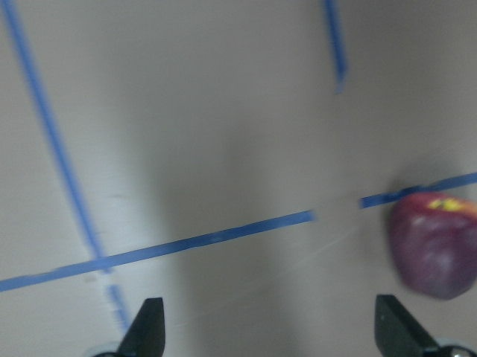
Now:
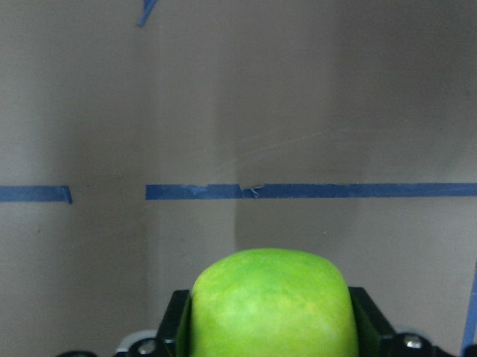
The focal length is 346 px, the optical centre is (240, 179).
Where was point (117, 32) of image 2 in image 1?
[327, 102]
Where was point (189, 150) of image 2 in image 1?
[383, 168]
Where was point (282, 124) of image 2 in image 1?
[444, 135]
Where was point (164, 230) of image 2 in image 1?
[373, 228]
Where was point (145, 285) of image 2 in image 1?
[366, 269]
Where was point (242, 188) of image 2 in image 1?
[423, 186]
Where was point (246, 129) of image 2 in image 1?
[420, 145]
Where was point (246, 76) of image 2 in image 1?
[414, 109]
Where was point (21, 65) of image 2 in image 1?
[271, 138]
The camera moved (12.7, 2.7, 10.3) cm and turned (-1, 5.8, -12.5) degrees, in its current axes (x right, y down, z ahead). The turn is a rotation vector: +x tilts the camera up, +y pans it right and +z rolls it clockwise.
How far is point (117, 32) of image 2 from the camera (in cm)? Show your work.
Match in image 1: (327, 102)
Lens distortion: small
Corrected for the turn = (327, 102) rotated by (1, -5.8, 12.5) degrees = (306, 114)
Parallax in x = 306 - 117 = 189 px
Pixels from centre = 306 - 240 = 66 px
Depth = (focal length · move right - pixels from centre · move ahead) / parallax = (346 · 12.7 - 66 · 10.3) / 189 = (4394.2 - 679.8) / 189 = 3714.4 / 189 = 19.7 cm
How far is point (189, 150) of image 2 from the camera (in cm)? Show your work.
Match in image 1: (383, 168)
Lens distortion: small
Corrected for the turn = (383, 168) rotated by (1, -5.8, 12.5) degrees = (343, 189)
Parallax in x = 343 - 189 = 154 px
Pixels from centre = 343 - 240 = 103 px
Depth = (focal length · move right - pixels from centre · move ahead) / parallax = (346 · 12.7 - 103 · 10.3) / 154 = (4394.2 - 1060.9) / 154 = 3333.3 / 154 = 21.6 cm
